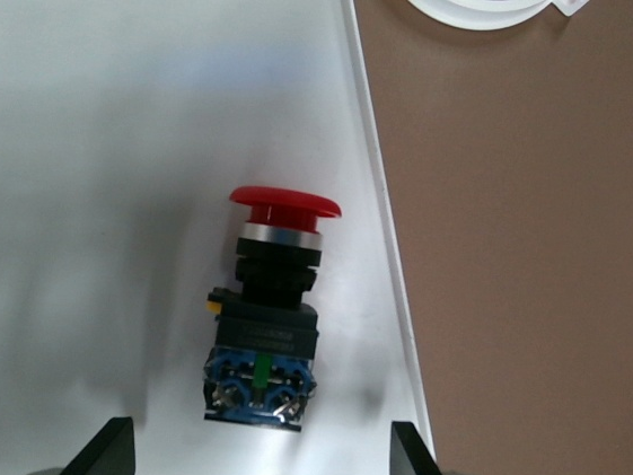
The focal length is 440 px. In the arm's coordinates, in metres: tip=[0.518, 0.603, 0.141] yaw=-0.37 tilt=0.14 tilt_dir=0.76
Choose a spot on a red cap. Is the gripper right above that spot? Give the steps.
Red cap: at (281, 208)
Where the gripper would land: (266, 426)
Error right in the picture ~ 0.006 m
Error up in the picture ~ 0.081 m
Picture right, in the arm's axes = (cos(yaw), sin(yaw)) = (cos(-0.37), sin(-0.37)) = (0.932, -0.362)
Picture up, in the arm's axes = (-sin(yaw), cos(yaw)) = (0.362, 0.932)
Move = error right * picture right + error up * picture up = 0.006 * (0.932, -0.362) + 0.081 * (0.362, 0.932) = (0.035, 0.073) m
Target = tip + move = (0.518, 0.603) + (0.035, 0.073) = (0.553, 0.676) m
Distance to move = sqrt(0.035**2 + 0.073**2) = 0.081 m
Lined up (within 0.02 m)? 0.081 >= 0.02, so no
